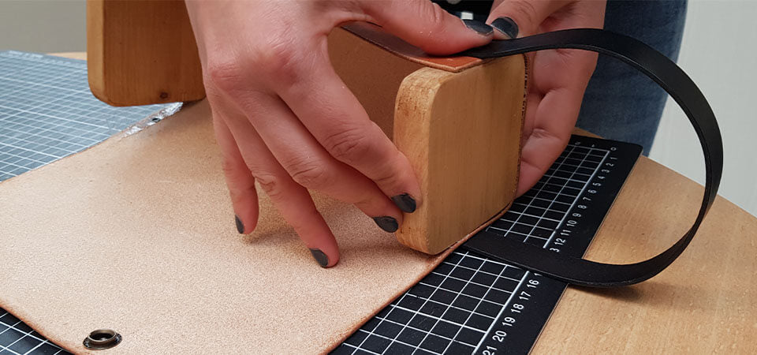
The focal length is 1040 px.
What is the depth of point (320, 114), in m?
0.451
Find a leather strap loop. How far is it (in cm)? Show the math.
Pixel: (686, 104)
Endpoints: (582, 284), (636, 40)
Span in the image = sqrt((636 - 582)**2 + (284 - 40)**2) = 250 px
True span ~ 11.3 cm
Distance from the camera = focal length * true span / span in the image = 1040 * 11.3 / 250 = 47.0 cm
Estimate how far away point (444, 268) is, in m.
0.500
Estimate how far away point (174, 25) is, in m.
0.671
